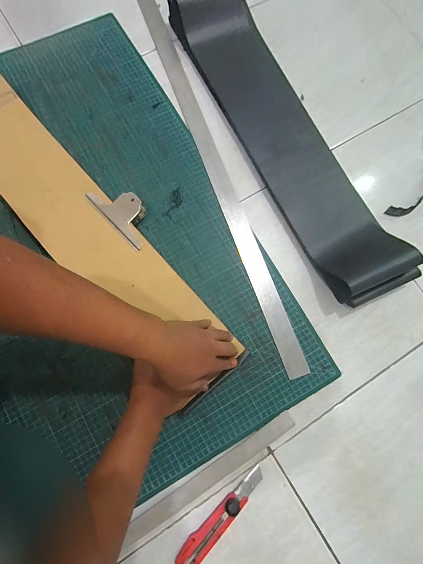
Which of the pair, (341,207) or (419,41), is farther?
(419,41)

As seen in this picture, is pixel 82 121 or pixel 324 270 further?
pixel 82 121

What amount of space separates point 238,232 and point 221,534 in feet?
1.613

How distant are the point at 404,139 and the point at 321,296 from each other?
0.400m

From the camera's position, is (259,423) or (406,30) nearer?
(259,423)

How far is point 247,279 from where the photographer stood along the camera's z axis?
0.492 meters

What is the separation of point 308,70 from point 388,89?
7.04 inches

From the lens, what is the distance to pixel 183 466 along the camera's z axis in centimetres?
40.2

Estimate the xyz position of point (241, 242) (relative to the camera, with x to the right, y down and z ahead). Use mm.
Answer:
(55, -72, 511)

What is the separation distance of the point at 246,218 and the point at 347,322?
264 mm

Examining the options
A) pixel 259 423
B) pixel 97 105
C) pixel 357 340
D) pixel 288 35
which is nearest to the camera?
pixel 259 423

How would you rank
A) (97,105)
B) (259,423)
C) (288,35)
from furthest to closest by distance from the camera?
(288,35)
(97,105)
(259,423)

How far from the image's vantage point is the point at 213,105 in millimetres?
594

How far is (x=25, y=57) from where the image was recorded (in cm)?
55.6

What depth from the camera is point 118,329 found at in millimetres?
269

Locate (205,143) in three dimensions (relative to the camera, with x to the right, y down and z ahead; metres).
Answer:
(-0.015, -0.285, 0.567)

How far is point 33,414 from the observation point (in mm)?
397

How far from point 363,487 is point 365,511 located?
0.035m

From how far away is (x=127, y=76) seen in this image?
57.0 cm

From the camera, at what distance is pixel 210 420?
42.3 centimetres

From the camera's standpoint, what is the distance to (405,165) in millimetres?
586

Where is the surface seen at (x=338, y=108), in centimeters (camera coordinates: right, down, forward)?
(27.1, -37.1, 61.4)

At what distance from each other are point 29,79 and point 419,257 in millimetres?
818
